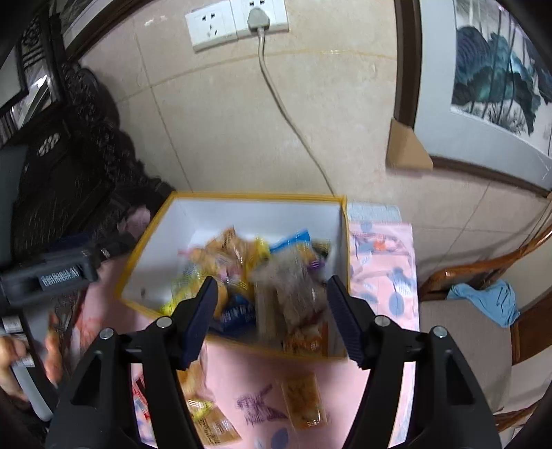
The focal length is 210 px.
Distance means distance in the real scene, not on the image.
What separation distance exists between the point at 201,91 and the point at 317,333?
0.458m

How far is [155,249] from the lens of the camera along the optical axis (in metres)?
0.339

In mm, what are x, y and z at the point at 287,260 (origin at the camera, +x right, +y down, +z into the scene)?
(20, 51, 310)

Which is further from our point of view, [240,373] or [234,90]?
[234,90]

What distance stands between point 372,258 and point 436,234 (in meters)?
0.319

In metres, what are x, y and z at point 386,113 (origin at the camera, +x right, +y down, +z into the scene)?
(0.199, -0.199, 0.298)

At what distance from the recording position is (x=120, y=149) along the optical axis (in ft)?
1.186

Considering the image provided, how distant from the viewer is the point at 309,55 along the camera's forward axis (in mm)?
254

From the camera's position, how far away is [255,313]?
0.298 meters

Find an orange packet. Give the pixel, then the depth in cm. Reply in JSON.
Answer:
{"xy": [304, 401], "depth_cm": 20.4}

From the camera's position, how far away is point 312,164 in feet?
1.376

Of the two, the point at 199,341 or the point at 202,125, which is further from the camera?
the point at 202,125

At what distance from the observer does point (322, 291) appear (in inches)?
11.15

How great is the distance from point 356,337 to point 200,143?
0.461m

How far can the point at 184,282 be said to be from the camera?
1.158 ft

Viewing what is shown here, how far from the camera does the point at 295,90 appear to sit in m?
0.307

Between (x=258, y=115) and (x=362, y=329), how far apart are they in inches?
15.04
